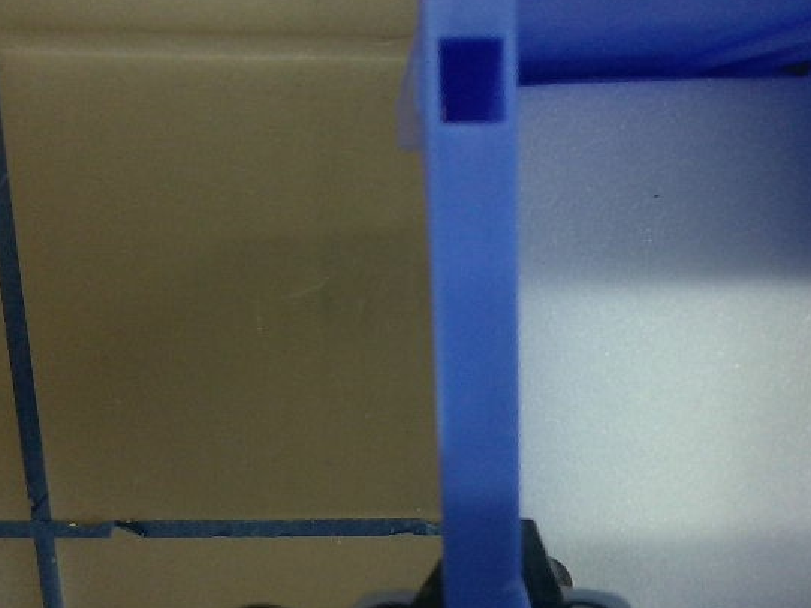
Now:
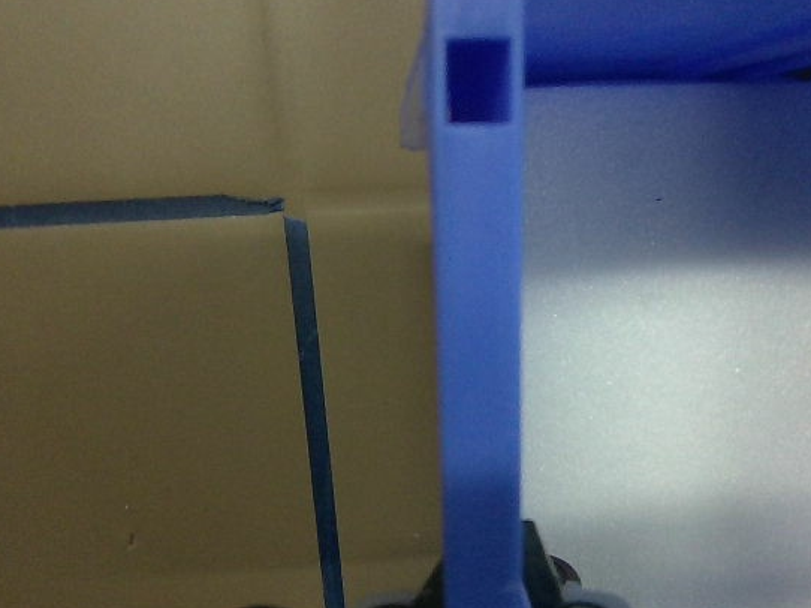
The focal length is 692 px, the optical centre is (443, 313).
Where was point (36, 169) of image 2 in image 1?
out of view
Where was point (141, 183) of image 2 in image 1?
out of view
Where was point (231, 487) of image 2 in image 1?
out of view
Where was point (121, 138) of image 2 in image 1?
out of view
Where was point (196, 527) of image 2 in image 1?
out of view
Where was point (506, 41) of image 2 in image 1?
moved
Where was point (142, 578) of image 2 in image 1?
out of view
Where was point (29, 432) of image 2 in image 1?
out of view
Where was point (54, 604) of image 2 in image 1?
out of view
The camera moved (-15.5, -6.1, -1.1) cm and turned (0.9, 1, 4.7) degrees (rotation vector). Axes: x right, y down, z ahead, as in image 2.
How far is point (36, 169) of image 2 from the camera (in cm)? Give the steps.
Same point in image 1: out of view, so can't triangulate
Depth by eye ~ 29.8 cm
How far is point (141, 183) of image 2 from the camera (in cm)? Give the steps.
Same point in image 1: out of view, so can't triangulate
Depth by eye ~ 30.3 cm
